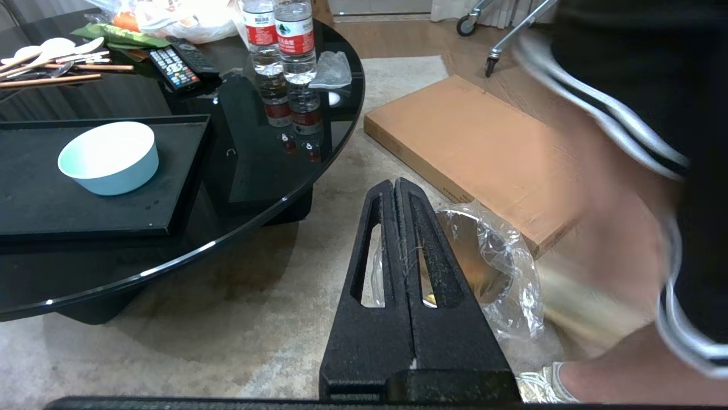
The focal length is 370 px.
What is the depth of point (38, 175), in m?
0.518
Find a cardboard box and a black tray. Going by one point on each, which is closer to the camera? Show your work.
Cardboard box: pixel (486, 152), depth ≈ 111.8 cm
Black tray: pixel (52, 211), depth ≈ 47.3 cm
Depths: 47.3 < 111.8
Closer to the camera: black tray
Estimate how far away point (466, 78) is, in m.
1.519
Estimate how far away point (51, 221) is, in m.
0.462
